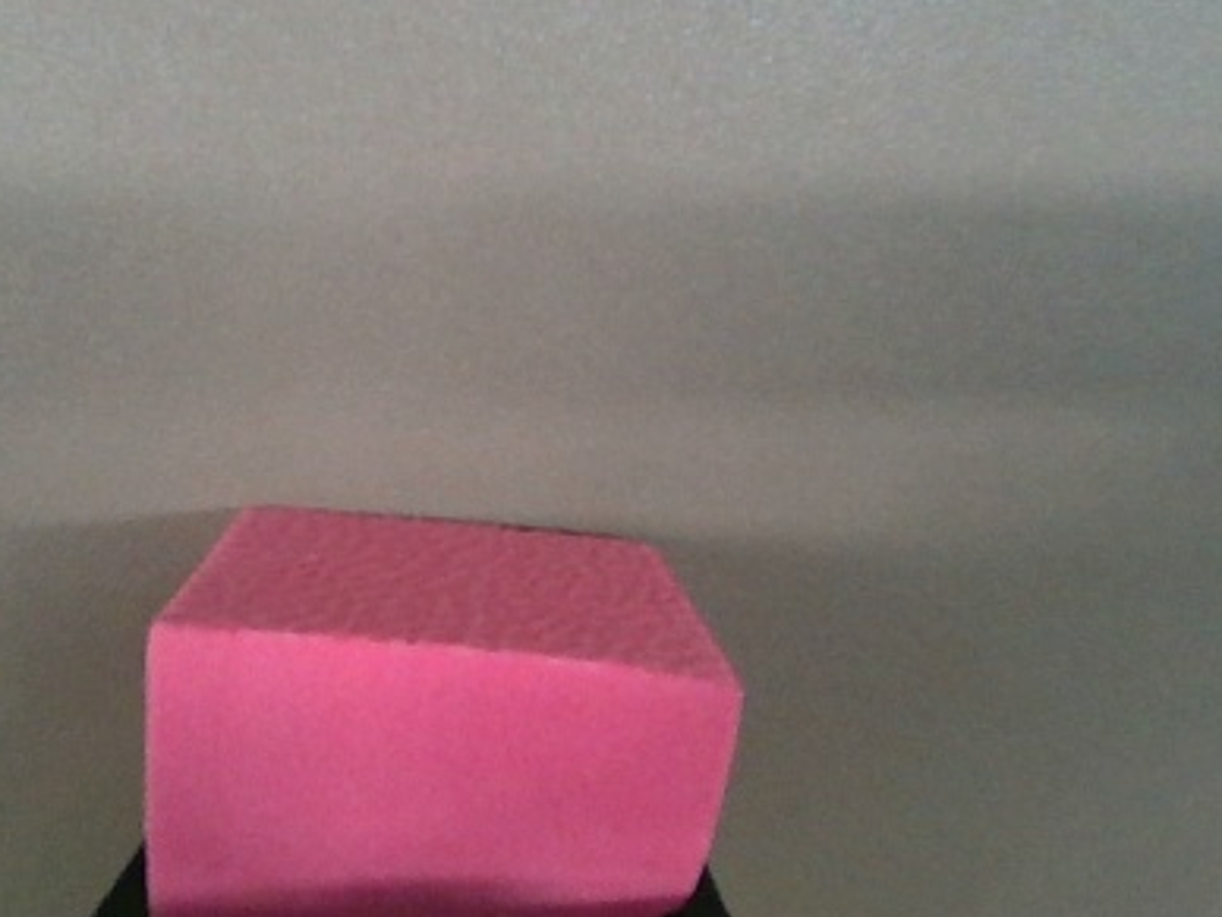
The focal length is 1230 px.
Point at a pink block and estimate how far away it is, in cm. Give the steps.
Location: (442, 738)
Endpoints: (149, 842), (706, 852)
Size in pixels = sqrt((706 - 149)^2 + (852 - 842)^2) = 557 px
Actual size: about 5.5 cm
Depth = focal length * actual size / size in pixels = 1230 * 5.5 / 557 = 12.1 cm
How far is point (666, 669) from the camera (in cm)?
12.0
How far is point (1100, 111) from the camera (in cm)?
16.8
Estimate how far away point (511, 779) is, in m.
0.119
